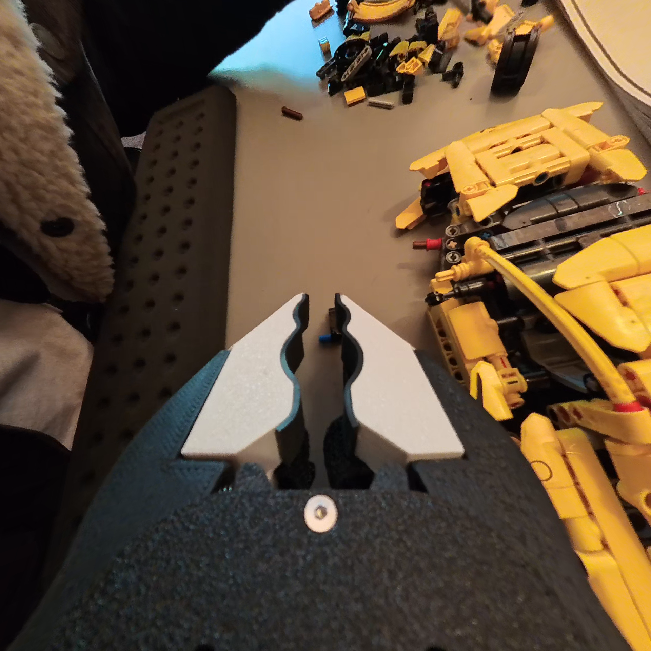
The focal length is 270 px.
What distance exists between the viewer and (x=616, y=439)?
0.079 m

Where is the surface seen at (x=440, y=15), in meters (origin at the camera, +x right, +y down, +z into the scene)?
(0.105, -0.284, 0.251)

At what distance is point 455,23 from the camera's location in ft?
0.760

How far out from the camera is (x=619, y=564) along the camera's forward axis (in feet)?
0.251

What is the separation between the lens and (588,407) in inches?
3.32

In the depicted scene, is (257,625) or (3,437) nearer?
(257,625)

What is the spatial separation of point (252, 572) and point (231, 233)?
0.735 ft

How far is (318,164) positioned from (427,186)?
0.345 ft

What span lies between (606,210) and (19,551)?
12.91 inches

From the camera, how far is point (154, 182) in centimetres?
24.0

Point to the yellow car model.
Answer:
(549, 281)

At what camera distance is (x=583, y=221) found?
0.115 m

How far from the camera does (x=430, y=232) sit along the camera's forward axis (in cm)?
18.0

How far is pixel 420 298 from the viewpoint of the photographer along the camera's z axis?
0.166 metres

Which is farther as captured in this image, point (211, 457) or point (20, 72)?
point (20, 72)

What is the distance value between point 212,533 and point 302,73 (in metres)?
0.370

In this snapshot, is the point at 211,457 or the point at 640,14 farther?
the point at 640,14

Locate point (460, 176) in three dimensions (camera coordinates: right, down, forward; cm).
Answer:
(7.0, -7.7, 14.2)
